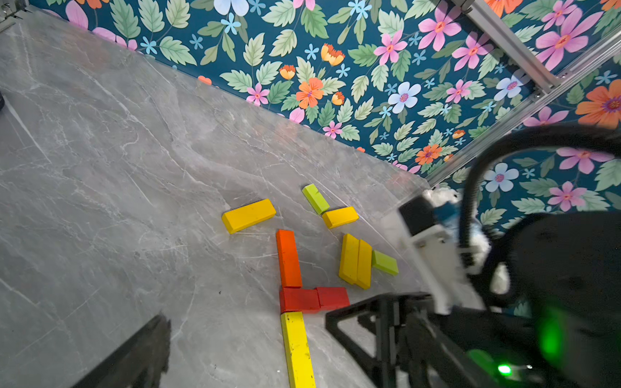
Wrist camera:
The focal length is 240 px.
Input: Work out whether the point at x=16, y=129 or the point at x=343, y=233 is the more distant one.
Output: the point at x=343, y=233
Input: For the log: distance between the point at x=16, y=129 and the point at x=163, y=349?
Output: ~39.4 centimetres
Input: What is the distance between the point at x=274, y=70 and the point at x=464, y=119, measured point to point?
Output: ~60.8 centimetres
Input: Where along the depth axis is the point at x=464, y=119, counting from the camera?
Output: ~78.9 centimetres
